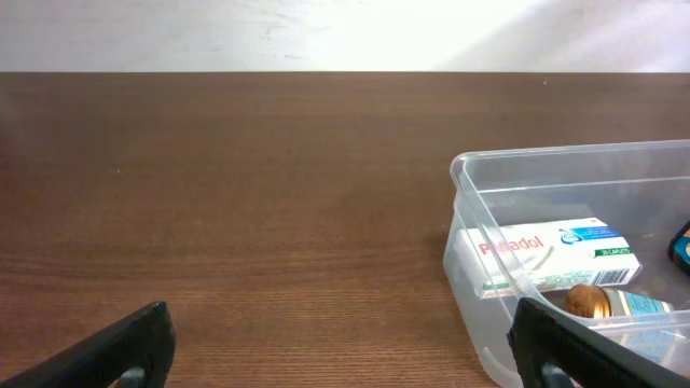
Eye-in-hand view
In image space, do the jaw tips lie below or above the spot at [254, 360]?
In the image, the jaw tips are above the spot at [254, 360].
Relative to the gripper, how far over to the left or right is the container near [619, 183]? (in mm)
Close to 216 mm right.
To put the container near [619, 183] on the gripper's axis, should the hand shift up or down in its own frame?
For pointing at the container near [619, 183], the required vertical shift in the gripper frame is down.
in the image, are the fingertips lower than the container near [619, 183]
Yes.
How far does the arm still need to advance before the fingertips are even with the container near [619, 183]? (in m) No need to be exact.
The container near [619, 183] is 0.18 m ahead.
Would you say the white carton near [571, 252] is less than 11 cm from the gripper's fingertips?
no
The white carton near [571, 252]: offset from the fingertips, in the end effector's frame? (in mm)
The TCP reaches the white carton near [571, 252] after a tool-frame translation of 167 mm right, 80 mm down and 142 mm forward.
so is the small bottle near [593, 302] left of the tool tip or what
no
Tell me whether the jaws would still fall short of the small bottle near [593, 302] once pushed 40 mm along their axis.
yes
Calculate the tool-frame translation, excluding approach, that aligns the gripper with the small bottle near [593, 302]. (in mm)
The gripper should go 159 mm right and 88 mm down.
